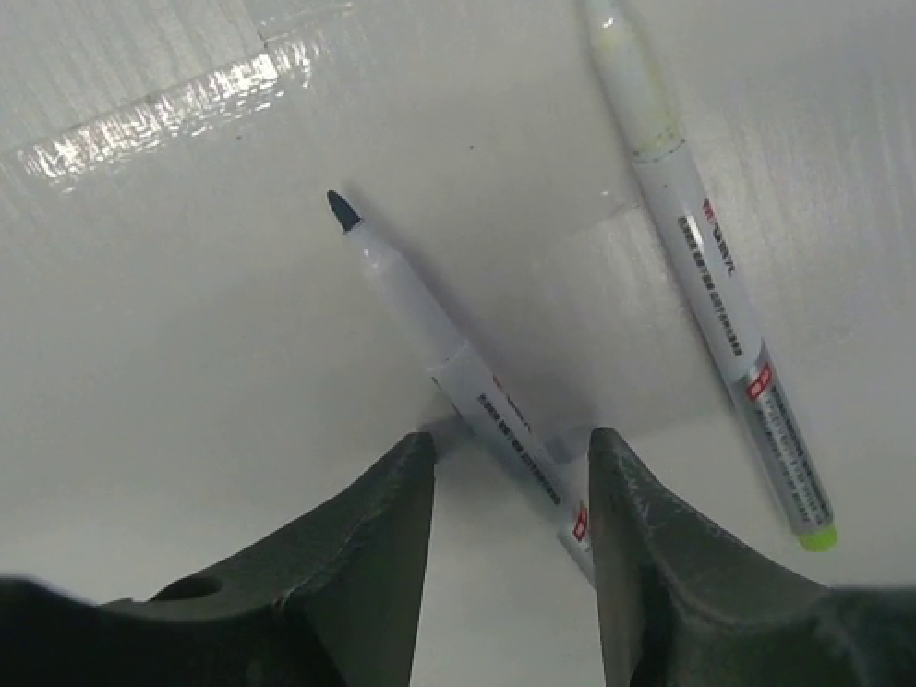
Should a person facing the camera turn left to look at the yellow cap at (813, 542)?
Yes.
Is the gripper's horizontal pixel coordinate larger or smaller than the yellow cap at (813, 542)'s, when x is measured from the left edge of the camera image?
Smaller.
